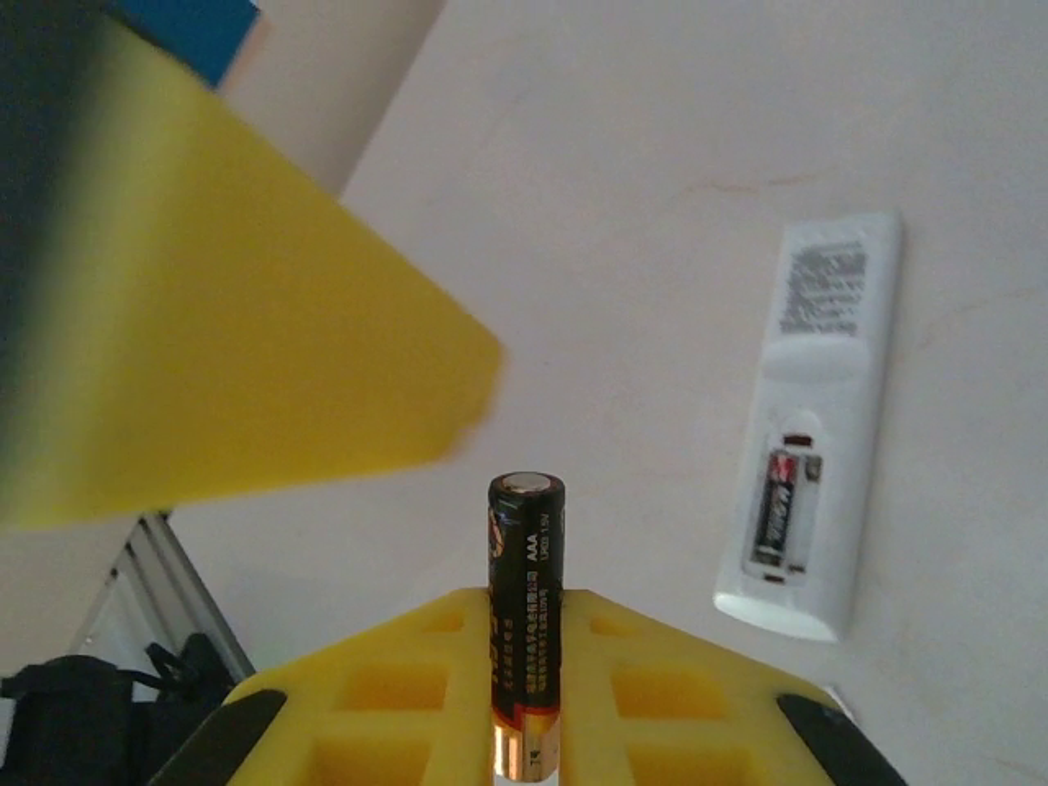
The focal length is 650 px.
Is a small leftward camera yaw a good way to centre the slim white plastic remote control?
no
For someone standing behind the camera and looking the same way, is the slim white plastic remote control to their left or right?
right
